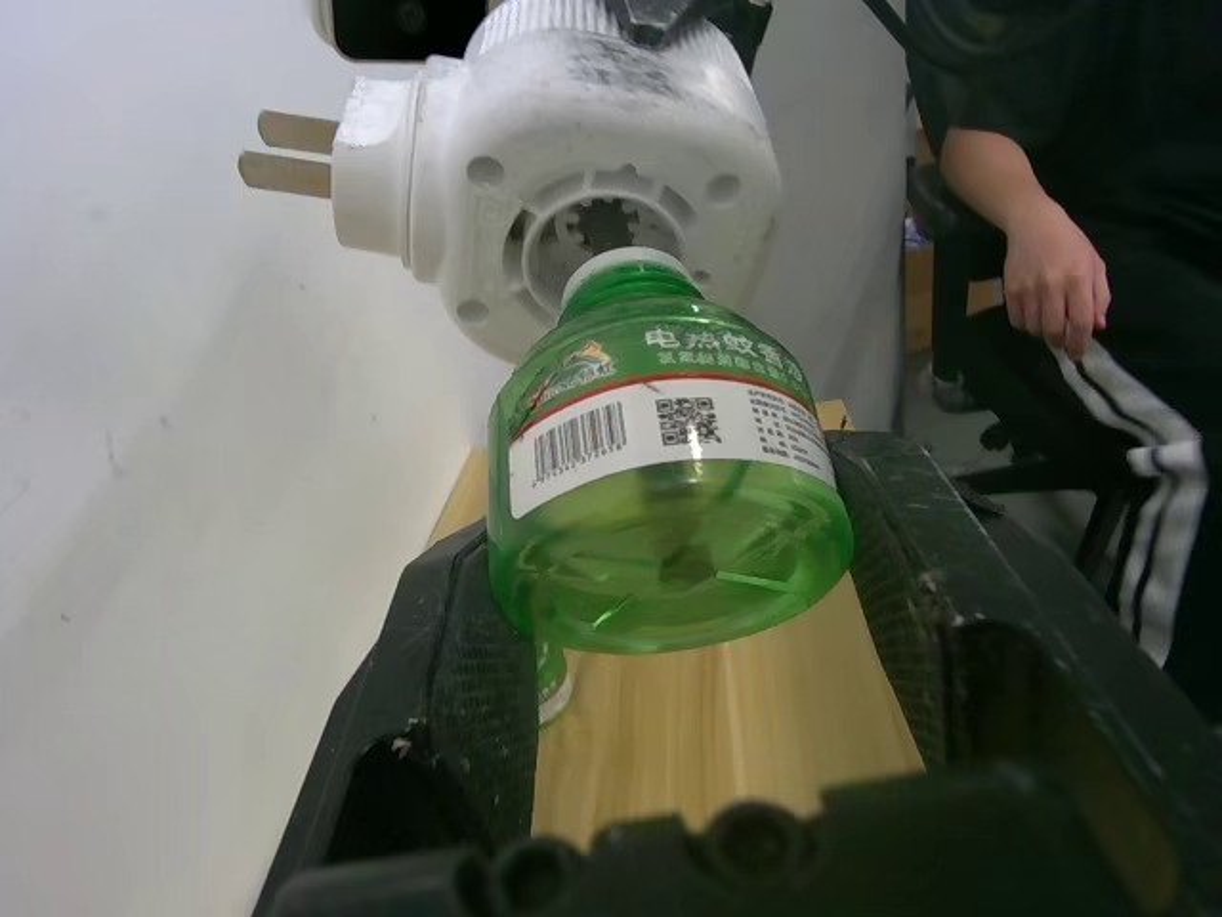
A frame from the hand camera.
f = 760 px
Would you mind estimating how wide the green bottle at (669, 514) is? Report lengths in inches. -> 1.5
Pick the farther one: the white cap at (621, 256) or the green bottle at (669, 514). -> white cap
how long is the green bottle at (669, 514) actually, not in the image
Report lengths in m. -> 0.054
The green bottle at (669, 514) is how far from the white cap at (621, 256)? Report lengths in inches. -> 1.9
